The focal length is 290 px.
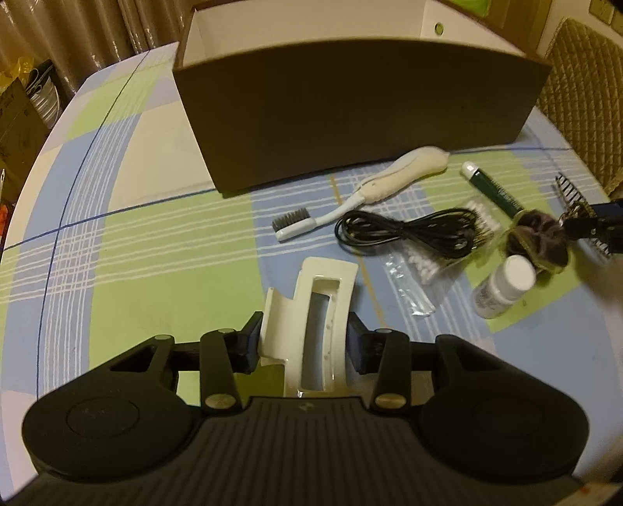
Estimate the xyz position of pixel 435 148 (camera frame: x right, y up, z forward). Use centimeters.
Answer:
(11.3, 8.8, 22.8)

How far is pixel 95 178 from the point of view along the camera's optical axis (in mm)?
245

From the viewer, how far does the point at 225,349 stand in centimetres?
8.8

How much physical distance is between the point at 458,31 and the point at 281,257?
36.0cm

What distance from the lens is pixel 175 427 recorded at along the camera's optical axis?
48 millimetres

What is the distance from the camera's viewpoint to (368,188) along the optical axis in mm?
208

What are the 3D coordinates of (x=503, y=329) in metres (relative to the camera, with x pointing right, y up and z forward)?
(0.136, -0.056, 0.162)

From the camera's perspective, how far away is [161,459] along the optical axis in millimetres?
39

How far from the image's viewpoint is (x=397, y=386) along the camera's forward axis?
6.7 centimetres

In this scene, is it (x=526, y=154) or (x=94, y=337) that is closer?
(x=94, y=337)

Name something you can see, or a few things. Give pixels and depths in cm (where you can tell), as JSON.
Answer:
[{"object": "white toothbrush", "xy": [389, 183], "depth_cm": 21.2}, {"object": "coiled black cable", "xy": [405, 232]}, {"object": "brown cardboard box", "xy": [351, 109], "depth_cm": 17.9}]

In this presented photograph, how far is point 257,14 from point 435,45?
0.803 feet

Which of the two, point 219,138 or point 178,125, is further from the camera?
point 178,125

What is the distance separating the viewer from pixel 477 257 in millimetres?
190

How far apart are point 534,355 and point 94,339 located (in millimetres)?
319

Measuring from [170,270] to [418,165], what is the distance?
208 mm

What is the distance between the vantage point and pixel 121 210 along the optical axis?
22.1 centimetres

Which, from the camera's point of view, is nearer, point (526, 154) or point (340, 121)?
point (340, 121)
